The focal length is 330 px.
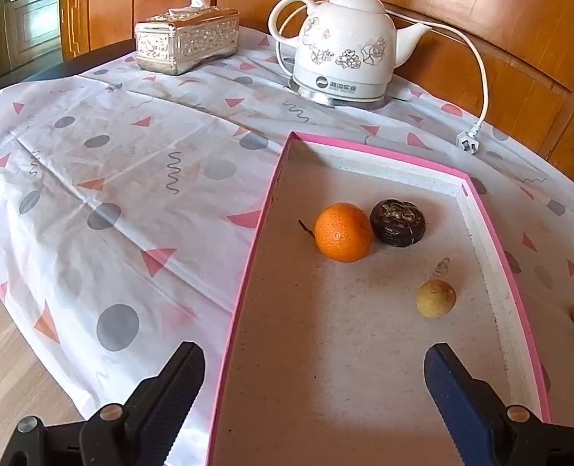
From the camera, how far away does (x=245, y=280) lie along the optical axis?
17.4cm

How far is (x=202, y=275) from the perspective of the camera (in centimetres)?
20.6

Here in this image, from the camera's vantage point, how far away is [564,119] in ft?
1.175

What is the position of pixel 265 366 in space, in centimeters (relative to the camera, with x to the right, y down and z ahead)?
(-1.2, 7.2, 16.6)

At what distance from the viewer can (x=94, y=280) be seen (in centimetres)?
19.2

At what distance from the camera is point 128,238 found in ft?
0.720

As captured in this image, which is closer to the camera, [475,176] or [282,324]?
[282,324]

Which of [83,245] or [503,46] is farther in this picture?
[503,46]

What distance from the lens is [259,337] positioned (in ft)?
0.583

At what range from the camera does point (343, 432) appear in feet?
0.470

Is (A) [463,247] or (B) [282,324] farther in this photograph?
(A) [463,247]

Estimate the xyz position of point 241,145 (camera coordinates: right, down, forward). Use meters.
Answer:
(-0.048, -0.091, 0.326)

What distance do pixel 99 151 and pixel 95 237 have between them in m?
0.135

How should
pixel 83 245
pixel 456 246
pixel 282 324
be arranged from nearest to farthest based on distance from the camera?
1. pixel 282 324
2. pixel 83 245
3. pixel 456 246

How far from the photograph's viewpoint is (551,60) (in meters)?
0.323

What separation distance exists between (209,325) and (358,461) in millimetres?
114

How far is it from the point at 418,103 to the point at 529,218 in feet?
0.872

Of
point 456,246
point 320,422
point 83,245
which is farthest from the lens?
point 456,246

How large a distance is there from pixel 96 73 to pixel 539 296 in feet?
2.477

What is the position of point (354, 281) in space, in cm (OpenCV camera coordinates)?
(4.6, 3.3, 21.5)

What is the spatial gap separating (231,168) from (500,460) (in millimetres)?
290

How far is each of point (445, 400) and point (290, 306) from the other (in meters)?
0.121

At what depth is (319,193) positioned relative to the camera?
0.277 metres
